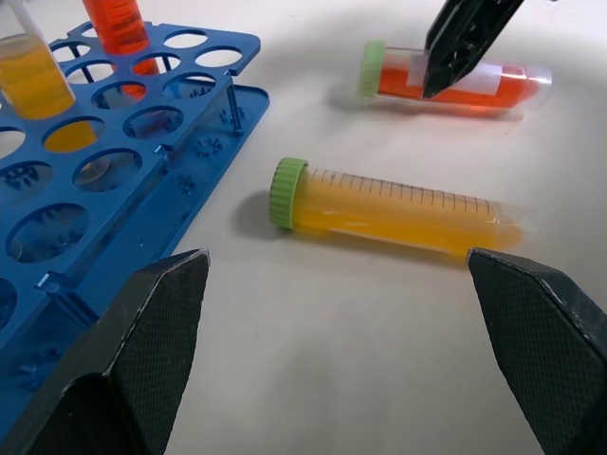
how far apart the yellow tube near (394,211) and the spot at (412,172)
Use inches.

2.1 in

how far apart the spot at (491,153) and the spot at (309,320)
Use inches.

5.9 in

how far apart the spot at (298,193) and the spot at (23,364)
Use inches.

4.9 in

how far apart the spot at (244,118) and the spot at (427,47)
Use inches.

5.0 in

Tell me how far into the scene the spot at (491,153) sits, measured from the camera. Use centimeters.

21.9 cm

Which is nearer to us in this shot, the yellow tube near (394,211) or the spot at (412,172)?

the yellow tube near (394,211)

